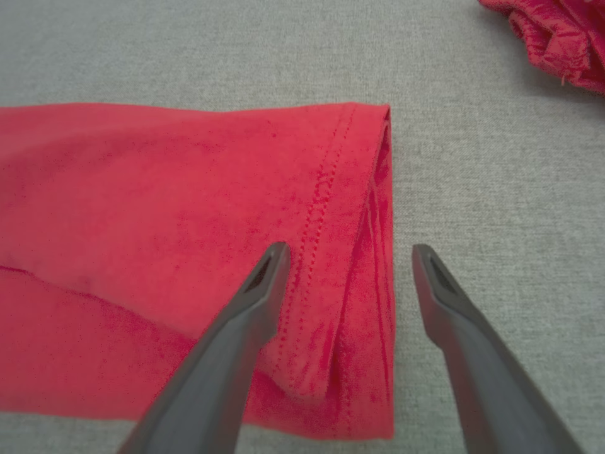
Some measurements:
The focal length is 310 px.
1. What's the distance from my viewpoint to the point at (190, 24)? I need it in m.
0.214 m
2. Looking at this photo, what's the depth of the point at (326, 162)? I need it in m.
0.112 m
3. how about the point at (307, 140), is it farther than 0.06 m from the camera
yes
